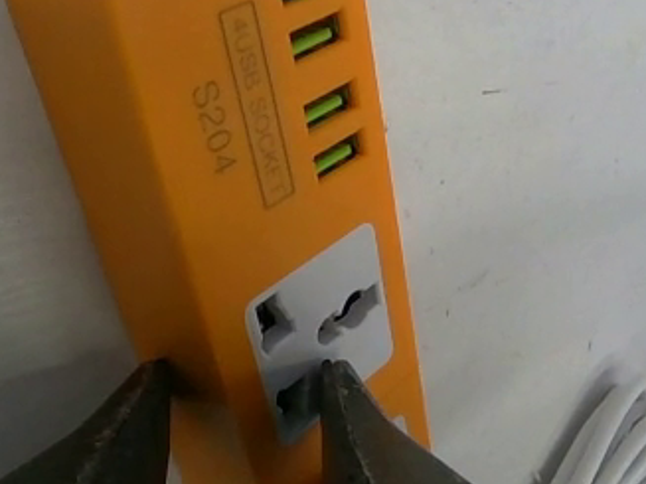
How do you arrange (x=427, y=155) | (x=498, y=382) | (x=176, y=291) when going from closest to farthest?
(x=176, y=291) → (x=427, y=155) → (x=498, y=382)

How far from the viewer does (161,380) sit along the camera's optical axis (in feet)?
0.432

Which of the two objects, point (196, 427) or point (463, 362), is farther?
point (463, 362)

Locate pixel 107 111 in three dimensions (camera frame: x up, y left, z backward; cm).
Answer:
(1.9, 3.2, -11.2)

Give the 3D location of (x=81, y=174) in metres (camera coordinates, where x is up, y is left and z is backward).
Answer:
(0.011, 0.041, -0.129)

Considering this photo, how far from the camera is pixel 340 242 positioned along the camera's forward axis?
141mm

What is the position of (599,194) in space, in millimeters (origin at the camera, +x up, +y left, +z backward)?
(18, -102, -290)

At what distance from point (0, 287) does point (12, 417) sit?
2.5cm

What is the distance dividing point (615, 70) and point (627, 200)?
0.192 ft

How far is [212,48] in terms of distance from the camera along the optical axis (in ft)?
0.363

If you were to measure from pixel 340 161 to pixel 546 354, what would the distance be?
18.0 cm

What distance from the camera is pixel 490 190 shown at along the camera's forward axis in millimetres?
234

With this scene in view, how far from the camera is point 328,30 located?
0.130 m

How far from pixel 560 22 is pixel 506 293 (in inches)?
3.43

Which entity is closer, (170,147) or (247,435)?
(170,147)

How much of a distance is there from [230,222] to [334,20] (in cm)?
3.9

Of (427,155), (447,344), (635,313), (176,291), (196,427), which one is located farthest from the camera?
(635,313)

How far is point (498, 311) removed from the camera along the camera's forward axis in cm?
25.5

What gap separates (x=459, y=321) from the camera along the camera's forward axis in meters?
0.239

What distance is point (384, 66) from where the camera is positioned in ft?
0.611

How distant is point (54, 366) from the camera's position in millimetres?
139

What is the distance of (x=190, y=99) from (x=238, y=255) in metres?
0.027

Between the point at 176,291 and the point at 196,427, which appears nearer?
the point at 176,291
